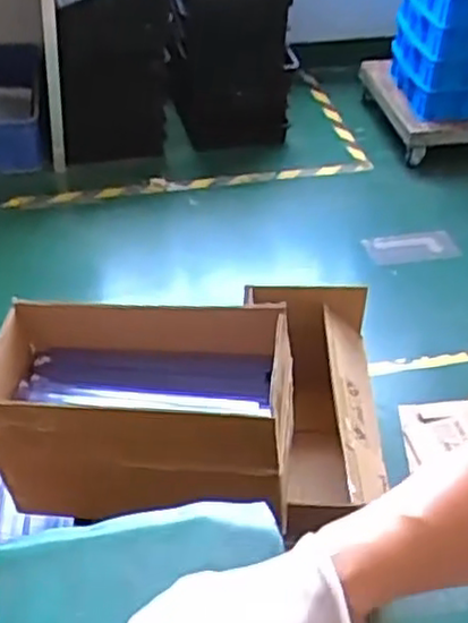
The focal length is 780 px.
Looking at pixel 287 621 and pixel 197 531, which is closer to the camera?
pixel 287 621

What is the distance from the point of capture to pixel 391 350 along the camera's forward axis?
219.0cm

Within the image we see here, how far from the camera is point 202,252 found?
2.751 meters

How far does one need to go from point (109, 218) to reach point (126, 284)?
0.758 feet

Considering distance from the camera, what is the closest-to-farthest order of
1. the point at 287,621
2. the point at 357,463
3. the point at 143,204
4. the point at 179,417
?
the point at 287,621 < the point at 179,417 < the point at 357,463 < the point at 143,204

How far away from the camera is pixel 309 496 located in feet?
6.109

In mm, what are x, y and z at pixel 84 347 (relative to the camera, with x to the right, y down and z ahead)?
(-270, 65, 1398)

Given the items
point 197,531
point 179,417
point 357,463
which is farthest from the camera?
point 357,463

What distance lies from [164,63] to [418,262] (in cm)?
111.6

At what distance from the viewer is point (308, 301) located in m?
1.758

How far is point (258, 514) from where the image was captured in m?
0.887

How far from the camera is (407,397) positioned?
2.052m

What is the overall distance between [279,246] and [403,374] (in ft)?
2.882

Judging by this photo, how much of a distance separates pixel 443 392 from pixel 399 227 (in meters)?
0.926

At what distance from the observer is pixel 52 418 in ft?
3.775

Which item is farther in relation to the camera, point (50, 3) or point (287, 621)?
point (50, 3)

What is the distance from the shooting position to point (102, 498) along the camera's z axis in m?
1.292

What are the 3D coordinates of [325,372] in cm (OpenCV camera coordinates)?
(21.6, 14.4, 183.8)

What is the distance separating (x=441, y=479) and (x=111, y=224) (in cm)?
230.1

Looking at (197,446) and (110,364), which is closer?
(197,446)

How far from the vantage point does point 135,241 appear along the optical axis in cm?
267.8

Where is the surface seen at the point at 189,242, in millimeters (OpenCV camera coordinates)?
(-154, -236, 2736)

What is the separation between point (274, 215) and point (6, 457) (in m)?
1.806
